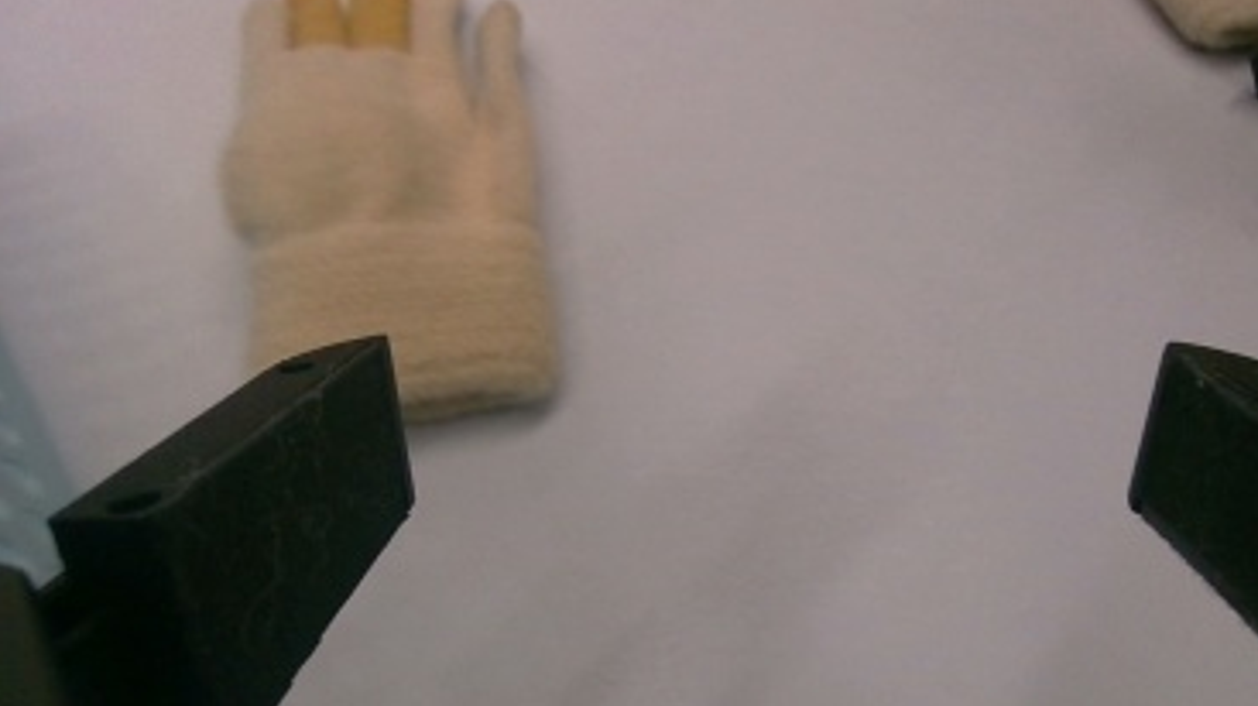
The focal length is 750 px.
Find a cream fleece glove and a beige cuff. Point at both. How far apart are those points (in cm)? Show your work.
Cream fleece glove: pixel (378, 162), depth ≈ 20.2 cm
Beige cuff: pixel (433, 286), depth ≈ 19.0 cm
Gap across the image ≈ 4.0 cm
Depth gap = 20.2 - 19.0 = 1.2 cm
Distance = sqrt(gap across the image^2 + depth gap^2) = sqrt(4.0^2 + 1.2^2) = 4.2 cm
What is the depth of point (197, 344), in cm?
20.1
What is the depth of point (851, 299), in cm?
22.4
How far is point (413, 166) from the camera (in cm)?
20.9
